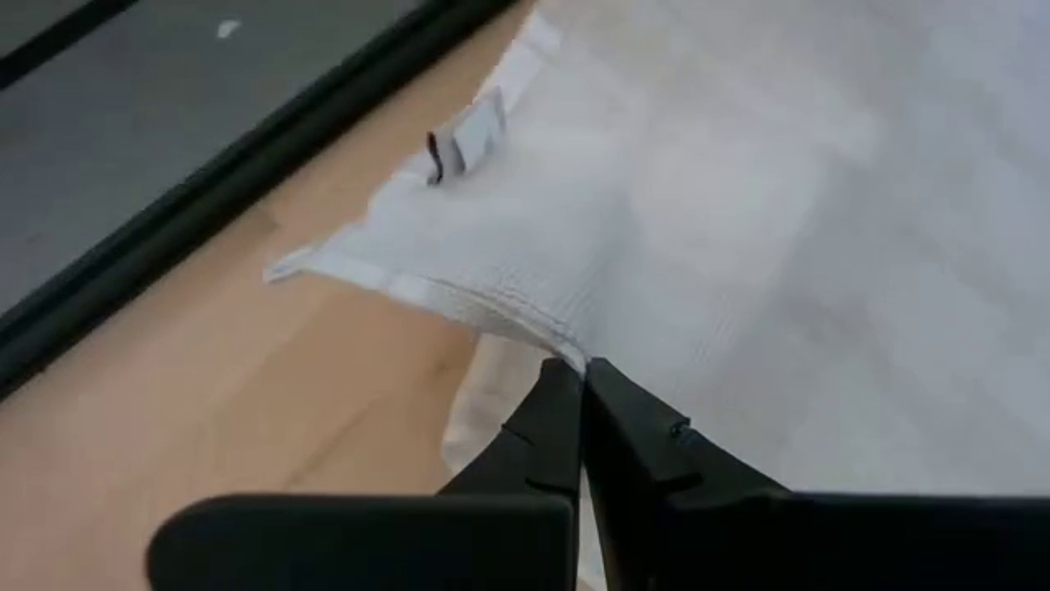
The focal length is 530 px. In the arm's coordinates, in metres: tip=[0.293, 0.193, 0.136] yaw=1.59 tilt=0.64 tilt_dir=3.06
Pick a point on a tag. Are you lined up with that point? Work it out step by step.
Tag: pixel (465, 145)
Spot straight below the gripper: (531, 428)
Offset right in the picture: about -0.027 m
Offset up in the picture: about 0.079 m
Picture right, in the arm's axes = (cos(yaw), sin(yaw)) = (cos(1.59), sin(1.59)) = (-0.019, 1.000)
Picture up, in the arm's axes = (-sin(yaw), cos(yaw)) = (-1.000, -0.019)
Move = offset right * picture right + offset up * picture up = -0.027 * (-0.019, 1.000) + 0.079 * (-1.000, -0.019) = (-0.078, -0.029) m
Target = tip + move = (0.293, 0.193) + (-0.078, -0.029) = (0.215, 0.164) m
Distance to move = sqrt((-0.078)^2 + (-0.029)^2) = 0.083 m
Lined up (within 0.02 m)? 0.083 >= 0.02, so no
